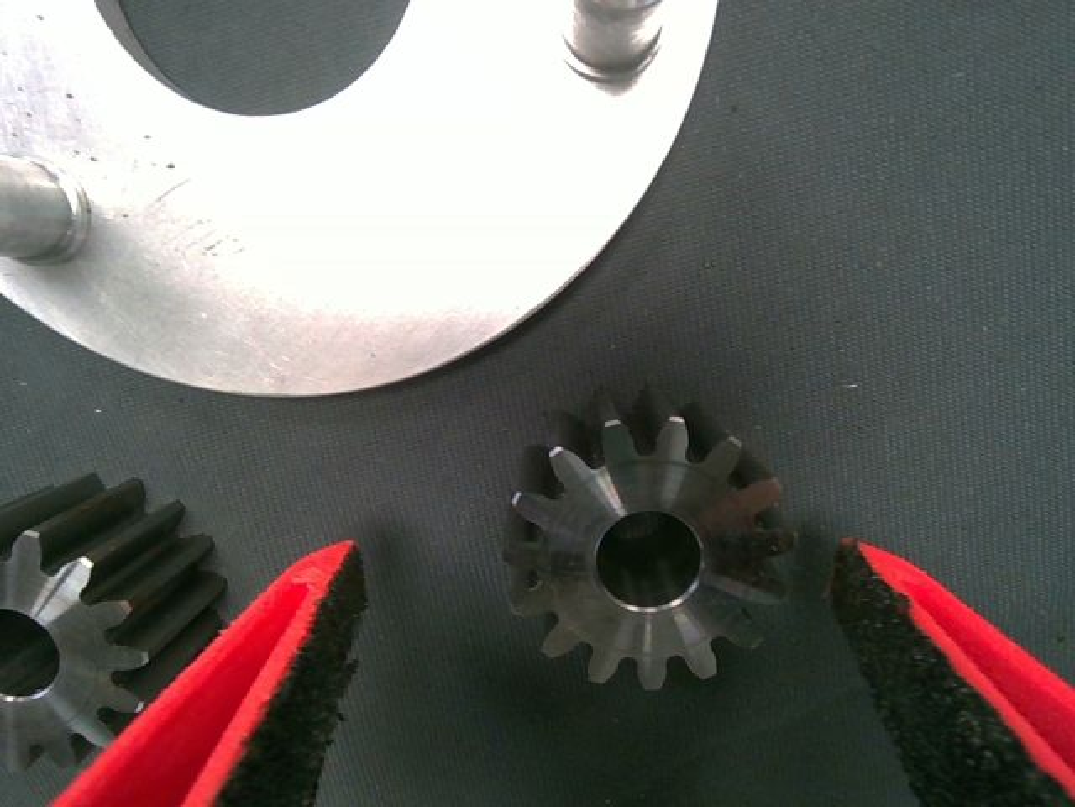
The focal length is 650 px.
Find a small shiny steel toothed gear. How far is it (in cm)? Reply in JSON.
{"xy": [647, 533], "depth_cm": 11.2}
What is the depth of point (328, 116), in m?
0.097
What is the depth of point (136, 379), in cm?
11.3
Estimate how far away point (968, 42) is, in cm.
10.0
